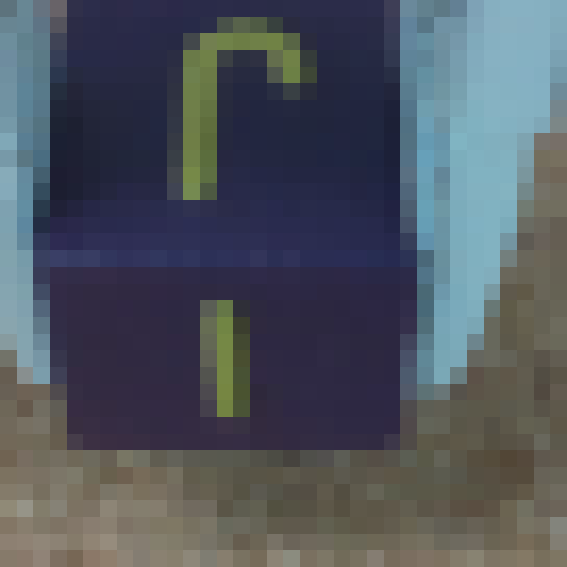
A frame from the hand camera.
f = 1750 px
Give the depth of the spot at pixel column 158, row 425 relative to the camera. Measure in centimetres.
Roughly 19.5 cm.

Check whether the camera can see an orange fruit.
no

